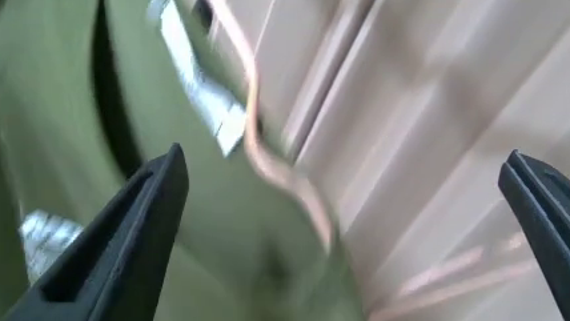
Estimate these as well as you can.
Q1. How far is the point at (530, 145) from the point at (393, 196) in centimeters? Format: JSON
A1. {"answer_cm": 25.0}

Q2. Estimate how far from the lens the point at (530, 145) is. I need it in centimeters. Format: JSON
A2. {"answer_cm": 55.8}

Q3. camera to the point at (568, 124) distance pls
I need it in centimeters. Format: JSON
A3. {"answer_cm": 51.5}

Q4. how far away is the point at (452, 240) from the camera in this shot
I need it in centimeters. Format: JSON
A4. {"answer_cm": 69.7}

